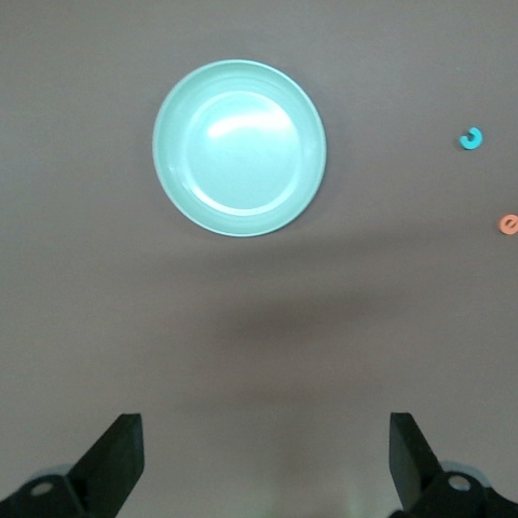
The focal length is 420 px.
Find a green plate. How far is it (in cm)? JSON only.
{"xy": [239, 148], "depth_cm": 49.9}
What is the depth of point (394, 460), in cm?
14.2
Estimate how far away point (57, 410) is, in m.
0.585
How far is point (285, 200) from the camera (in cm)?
51.0
